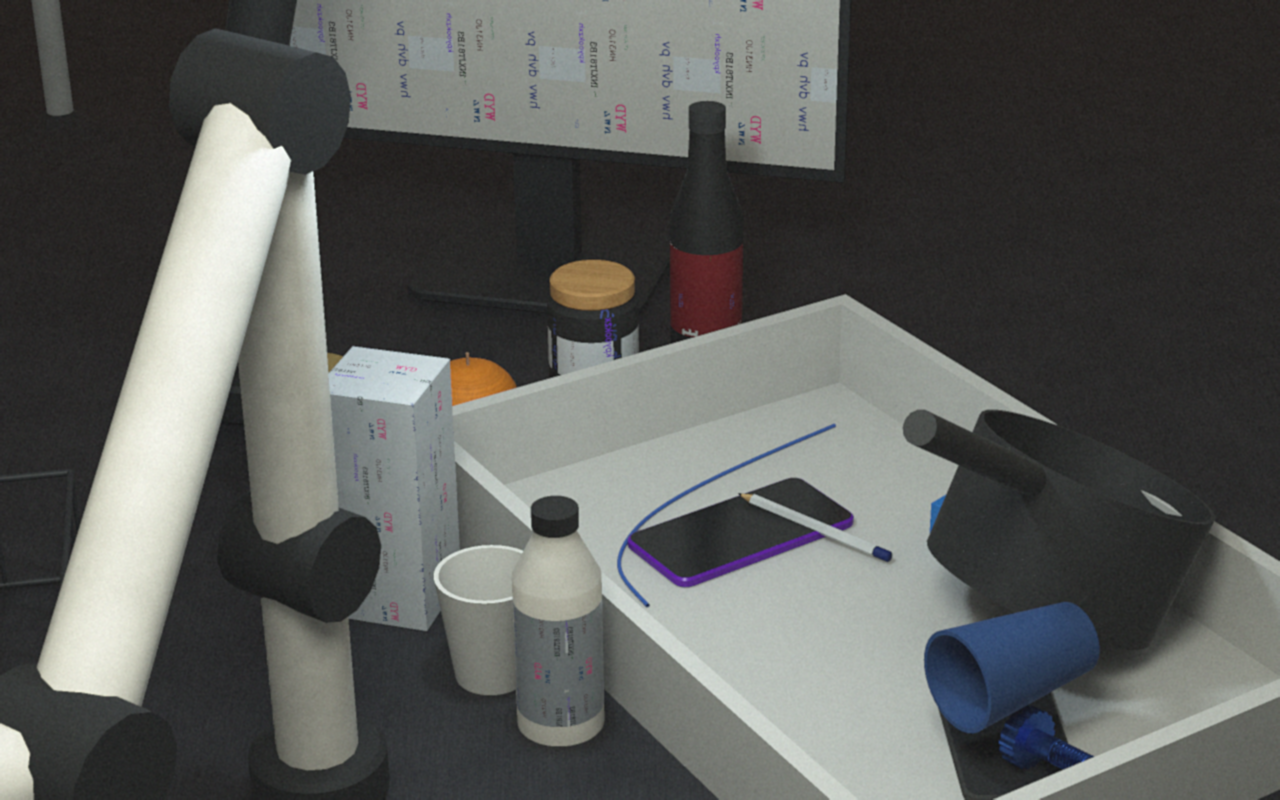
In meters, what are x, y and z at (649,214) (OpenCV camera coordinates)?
(0.009, -0.179, 2.248)

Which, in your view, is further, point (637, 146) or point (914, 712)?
point (637, 146)

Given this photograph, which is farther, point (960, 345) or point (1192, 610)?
point (960, 345)

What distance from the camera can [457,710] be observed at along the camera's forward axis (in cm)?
153.0

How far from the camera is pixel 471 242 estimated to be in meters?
2.169

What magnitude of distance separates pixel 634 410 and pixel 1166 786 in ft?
1.925

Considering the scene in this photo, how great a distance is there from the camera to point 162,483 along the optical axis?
1.102 m

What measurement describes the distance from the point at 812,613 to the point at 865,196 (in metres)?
0.753

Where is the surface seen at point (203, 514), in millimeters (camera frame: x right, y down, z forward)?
(-329, 86, 1755)

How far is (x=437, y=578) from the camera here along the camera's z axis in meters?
1.525

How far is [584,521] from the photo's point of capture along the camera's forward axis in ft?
5.694

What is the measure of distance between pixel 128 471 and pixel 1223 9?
6.497 feet

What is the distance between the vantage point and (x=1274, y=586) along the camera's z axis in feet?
5.030

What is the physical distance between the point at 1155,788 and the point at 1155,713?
143 millimetres

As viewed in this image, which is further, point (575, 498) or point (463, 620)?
point (575, 498)

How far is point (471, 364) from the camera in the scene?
1.810 metres

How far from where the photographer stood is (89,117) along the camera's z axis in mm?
2491
